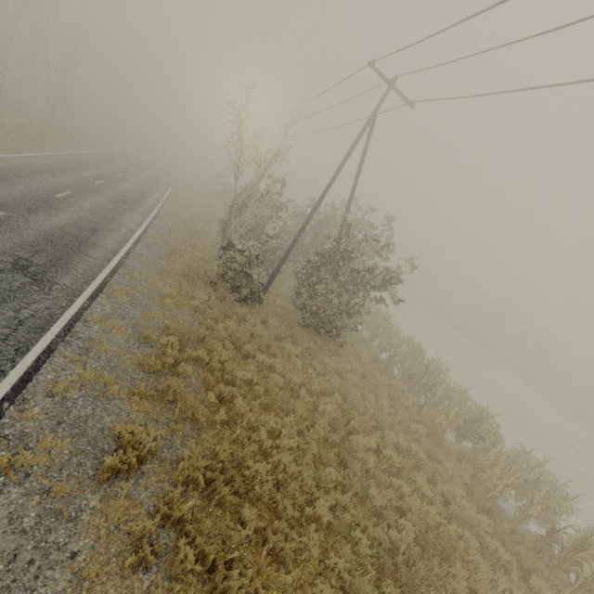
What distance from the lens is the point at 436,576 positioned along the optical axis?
612cm

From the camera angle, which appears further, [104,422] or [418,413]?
[418,413]

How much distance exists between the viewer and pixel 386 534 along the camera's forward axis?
684 centimetres

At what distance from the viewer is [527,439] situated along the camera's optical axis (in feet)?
60.3

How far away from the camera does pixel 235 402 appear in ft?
25.3

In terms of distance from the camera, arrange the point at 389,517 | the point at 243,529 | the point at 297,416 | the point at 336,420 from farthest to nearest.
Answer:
1. the point at 336,420
2. the point at 297,416
3. the point at 389,517
4. the point at 243,529

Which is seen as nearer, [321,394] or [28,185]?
[321,394]

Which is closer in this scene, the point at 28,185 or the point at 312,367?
the point at 312,367

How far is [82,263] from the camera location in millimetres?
10023

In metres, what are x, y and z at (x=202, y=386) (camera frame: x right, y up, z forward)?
(-2.56, -2.43, 8.06)

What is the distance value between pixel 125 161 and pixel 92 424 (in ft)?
113

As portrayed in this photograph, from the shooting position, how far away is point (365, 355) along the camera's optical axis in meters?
15.1

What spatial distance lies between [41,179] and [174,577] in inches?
714

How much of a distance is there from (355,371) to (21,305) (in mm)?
11506

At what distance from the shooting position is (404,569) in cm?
594

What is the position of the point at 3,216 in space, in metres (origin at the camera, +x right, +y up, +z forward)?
(-9.88, 2.70, 9.98)

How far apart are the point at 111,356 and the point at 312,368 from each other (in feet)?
23.6

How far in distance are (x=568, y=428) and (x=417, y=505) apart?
2919 centimetres

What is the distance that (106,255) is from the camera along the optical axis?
11375 millimetres

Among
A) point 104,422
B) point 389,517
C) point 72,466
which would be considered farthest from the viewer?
point 389,517

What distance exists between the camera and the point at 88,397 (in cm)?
608
